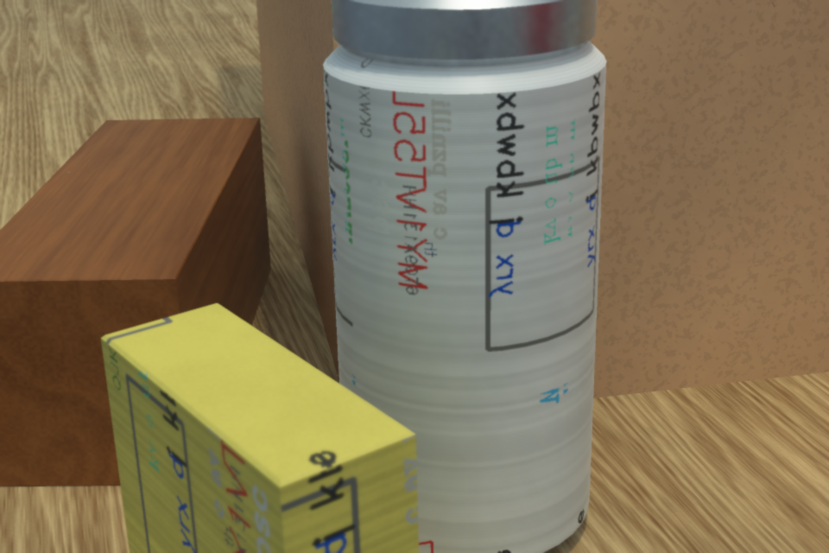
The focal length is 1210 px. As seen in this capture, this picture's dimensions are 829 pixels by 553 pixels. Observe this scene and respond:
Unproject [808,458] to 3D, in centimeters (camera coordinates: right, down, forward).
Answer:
(12.0, 5.6, 36.8)

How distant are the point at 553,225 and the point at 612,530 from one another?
0.330 ft

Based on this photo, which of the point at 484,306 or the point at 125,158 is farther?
the point at 125,158

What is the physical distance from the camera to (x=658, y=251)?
390 mm

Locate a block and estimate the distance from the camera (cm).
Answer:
(117,270), 34.2 cm

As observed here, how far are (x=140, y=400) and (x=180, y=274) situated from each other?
9.9 cm

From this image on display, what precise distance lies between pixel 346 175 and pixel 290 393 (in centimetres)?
7.3

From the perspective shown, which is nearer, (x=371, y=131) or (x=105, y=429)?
(x=371, y=131)

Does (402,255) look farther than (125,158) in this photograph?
No

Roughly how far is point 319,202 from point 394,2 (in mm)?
177

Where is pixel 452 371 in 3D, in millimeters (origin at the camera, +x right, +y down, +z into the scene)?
(9, 23, 290)

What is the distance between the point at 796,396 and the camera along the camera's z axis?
0.405 m

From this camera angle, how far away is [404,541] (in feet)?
0.733

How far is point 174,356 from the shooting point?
0.247 meters

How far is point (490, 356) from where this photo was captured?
0.947 feet

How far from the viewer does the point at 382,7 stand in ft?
0.871

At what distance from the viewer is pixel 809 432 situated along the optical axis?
382mm

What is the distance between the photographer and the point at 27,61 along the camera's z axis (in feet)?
3.040
